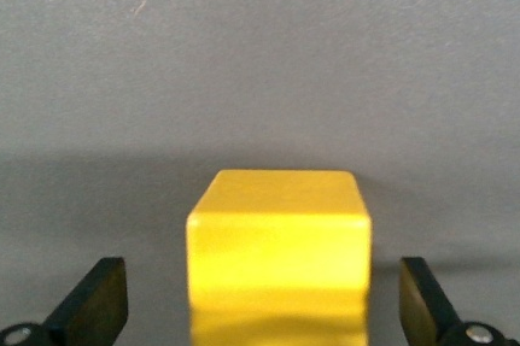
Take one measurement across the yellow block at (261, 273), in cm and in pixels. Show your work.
Physical span ~ 4.9 cm
Edges: (188, 272), (368, 276)
Apparent span = sqrt((368 - 188)**2 + (276 - 272)**2) = 180 px
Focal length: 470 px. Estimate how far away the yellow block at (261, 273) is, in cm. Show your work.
Depth = focal length * physical span / apparent span = 470 * 4.9 / 180 = 12.8 cm
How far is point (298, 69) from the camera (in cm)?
17.2
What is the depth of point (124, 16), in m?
0.171
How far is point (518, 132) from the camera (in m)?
0.173
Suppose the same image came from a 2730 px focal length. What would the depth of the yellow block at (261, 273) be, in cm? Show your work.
Depth = focal length * physical span / apparent span = 2730 * 4.9 / 180 = 74.3 cm
